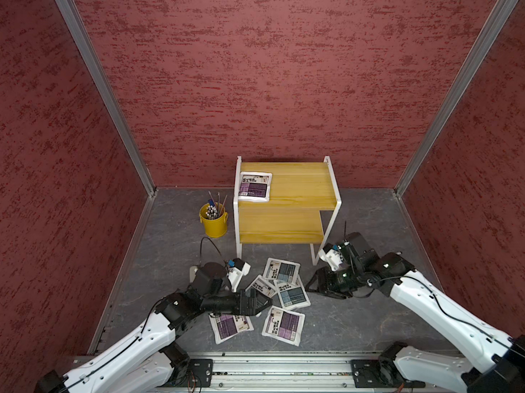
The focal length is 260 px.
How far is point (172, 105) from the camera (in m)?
0.952
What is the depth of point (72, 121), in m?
0.762
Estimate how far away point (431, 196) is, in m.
1.053
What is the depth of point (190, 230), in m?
1.071
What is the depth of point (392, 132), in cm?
104.2
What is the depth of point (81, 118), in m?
0.793
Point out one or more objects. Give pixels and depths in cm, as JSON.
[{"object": "yellow pen cup", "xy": [216, 228], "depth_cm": 102.7}, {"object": "pens in cup", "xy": [213, 212], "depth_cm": 92.5}]
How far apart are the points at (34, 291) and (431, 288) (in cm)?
89.6
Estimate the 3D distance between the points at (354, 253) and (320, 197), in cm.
20.4
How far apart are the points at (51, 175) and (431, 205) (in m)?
1.291
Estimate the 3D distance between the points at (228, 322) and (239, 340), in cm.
6.4
